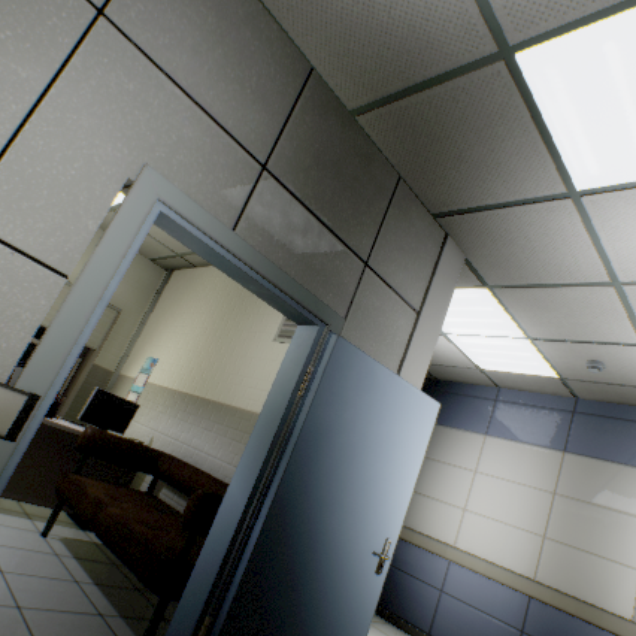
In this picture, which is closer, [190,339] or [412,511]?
[190,339]

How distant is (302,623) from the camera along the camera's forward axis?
8.47 feet

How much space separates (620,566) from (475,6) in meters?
5.16

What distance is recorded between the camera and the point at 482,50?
88.3 inches

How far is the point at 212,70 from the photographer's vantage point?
2.34 meters

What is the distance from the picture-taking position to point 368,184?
3.09 m

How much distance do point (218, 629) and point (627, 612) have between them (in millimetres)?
4256

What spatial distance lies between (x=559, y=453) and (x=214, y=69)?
17.7 ft

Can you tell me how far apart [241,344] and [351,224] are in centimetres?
239

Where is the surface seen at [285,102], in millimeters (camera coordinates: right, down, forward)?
(-168, -1155, 2631)

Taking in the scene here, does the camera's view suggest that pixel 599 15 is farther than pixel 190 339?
No

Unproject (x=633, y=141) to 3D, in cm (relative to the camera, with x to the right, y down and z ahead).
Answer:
(155, -86, 235)

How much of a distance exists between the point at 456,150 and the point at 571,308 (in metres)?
1.91

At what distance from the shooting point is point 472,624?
5.21 m

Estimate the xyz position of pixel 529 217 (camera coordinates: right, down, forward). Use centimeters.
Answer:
(139, -66, 313)

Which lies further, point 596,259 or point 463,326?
point 463,326

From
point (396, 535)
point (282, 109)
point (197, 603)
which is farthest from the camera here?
point (396, 535)

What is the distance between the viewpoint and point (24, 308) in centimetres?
183

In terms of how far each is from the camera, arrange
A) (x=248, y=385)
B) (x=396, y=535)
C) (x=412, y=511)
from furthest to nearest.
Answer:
(x=412, y=511) > (x=248, y=385) > (x=396, y=535)

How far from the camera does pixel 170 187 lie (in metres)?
2.17

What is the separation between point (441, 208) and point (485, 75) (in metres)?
1.13

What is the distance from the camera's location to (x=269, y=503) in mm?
2487

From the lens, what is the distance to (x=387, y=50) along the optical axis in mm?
2444
